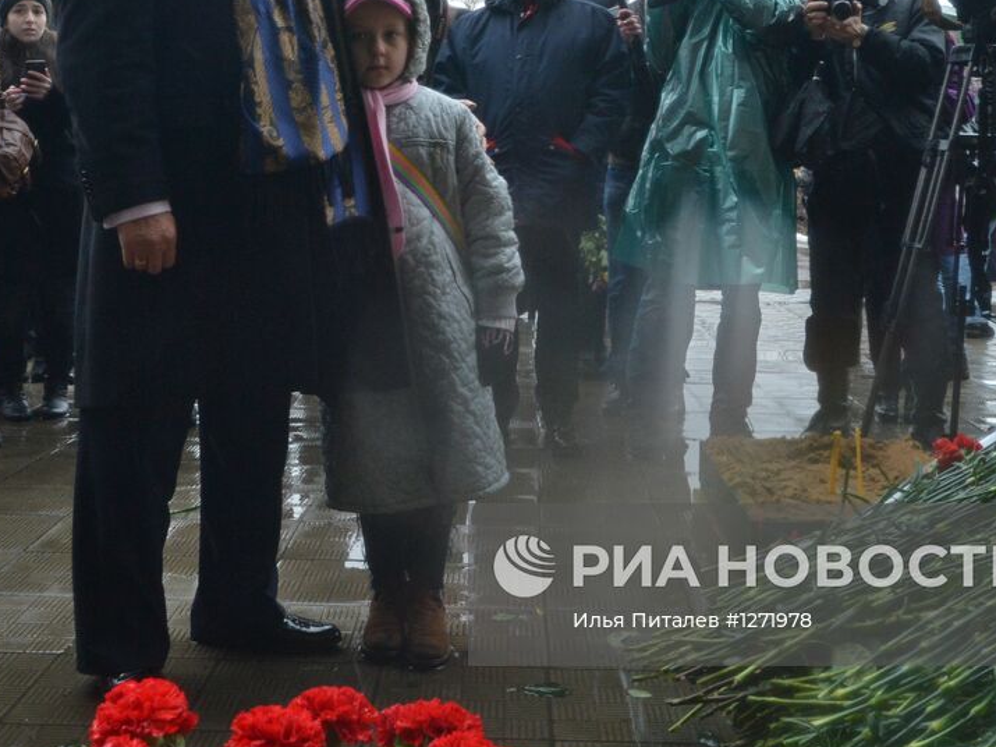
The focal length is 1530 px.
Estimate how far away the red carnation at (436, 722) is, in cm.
175.7
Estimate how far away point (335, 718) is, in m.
1.797
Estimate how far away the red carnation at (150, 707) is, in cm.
171.0
